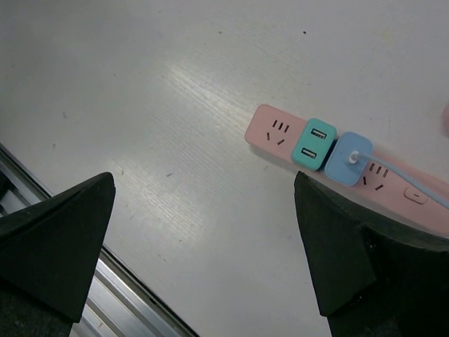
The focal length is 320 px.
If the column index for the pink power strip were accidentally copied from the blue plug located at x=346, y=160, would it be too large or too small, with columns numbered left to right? too large
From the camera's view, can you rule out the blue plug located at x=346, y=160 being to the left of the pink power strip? yes
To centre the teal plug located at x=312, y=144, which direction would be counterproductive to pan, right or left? left
